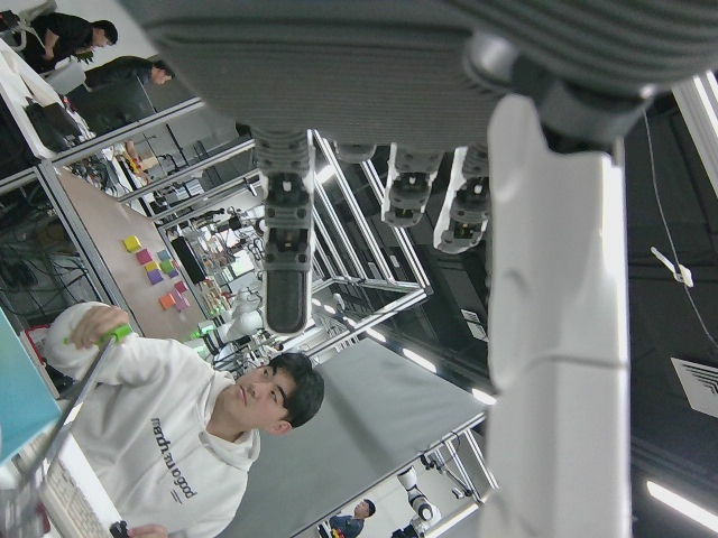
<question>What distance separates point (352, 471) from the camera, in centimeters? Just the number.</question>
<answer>248.8</answer>
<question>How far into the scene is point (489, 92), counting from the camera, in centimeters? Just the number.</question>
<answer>9.0</answer>
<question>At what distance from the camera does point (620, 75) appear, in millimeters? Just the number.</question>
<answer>72</answer>
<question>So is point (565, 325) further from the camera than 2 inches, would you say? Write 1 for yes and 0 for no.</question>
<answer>1</answer>
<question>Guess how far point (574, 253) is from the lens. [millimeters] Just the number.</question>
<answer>82</answer>
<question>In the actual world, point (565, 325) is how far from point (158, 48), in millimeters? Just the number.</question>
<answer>82</answer>
